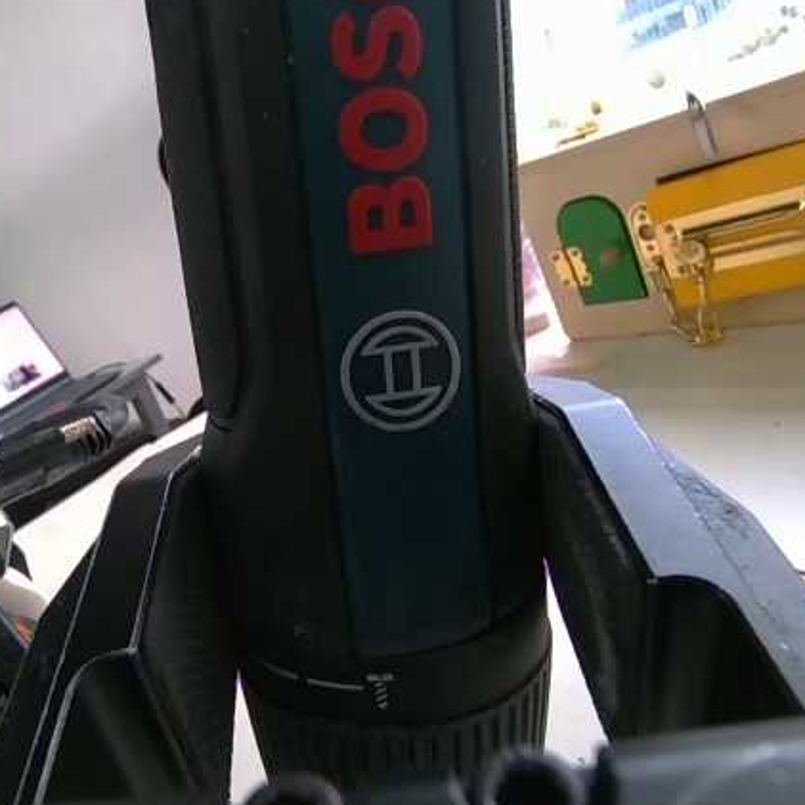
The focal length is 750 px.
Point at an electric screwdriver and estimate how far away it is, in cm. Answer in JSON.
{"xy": [333, 77], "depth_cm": 6.1}
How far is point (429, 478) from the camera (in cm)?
7.2
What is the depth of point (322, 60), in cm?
6.1
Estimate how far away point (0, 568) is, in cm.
15.0
